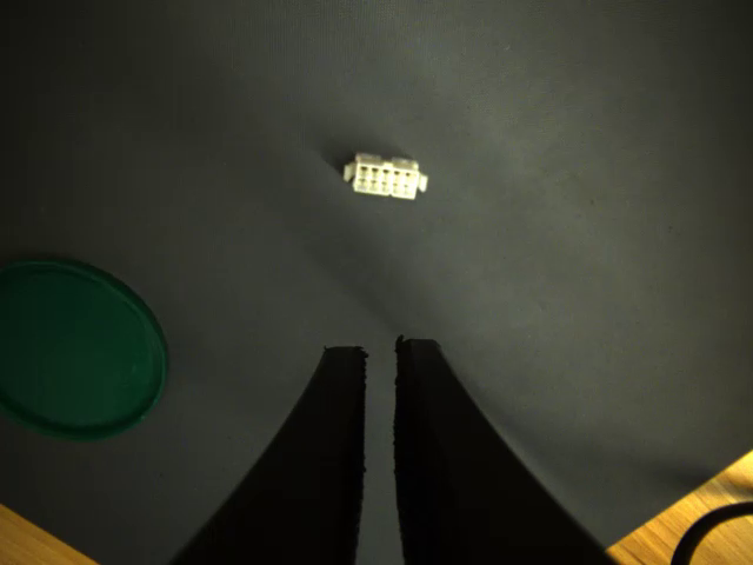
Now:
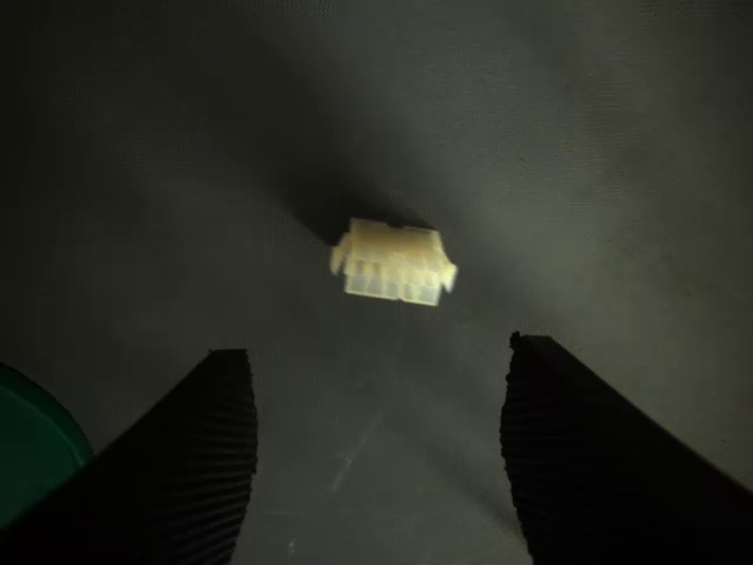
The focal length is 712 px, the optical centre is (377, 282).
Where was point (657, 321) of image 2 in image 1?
[572, 225]
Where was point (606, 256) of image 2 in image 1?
[530, 174]
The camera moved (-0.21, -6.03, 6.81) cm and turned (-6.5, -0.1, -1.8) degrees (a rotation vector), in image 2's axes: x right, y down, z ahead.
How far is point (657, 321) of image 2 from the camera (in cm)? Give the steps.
Same point in image 1: (572, 225)
Lens distortion: small
Corrected for the turn = (572, 225) rotated by (6.5, 0.1, 1.8) degrees = (579, 149)
Disparity in y = 149 - 321 = -172 px
Pixels from centre = 149 - 282 = -133 px
Depth = (focal length * move down - pixels from centre * move ahead) / disparity = (712 * (-6.03) - (-133) * 6.81) / (-172) = (-4293.36 - (-905.73)) / (-172) = -3387.63 / (-172) = 19.7 cm
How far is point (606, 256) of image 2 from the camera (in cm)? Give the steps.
Same point in image 1: (530, 174)
Lens distortion: small
Corrected for the turn = (530, 174) rotated by (6.5, 0.1, 1.8) degrees = (540, 95)
Disparity in y = 95 - 256 = -161 px
Pixels from centre = 95 - 282 = -187 px
Depth = (focal length * move down - pixels from centre * move ahead) / disparity = (712 * (-6.03) - (-187) * 6.81) / (-161) = (-4293.36 - (-1273.47)) / (-161) = -3019.89 / (-161) = 18.8 cm
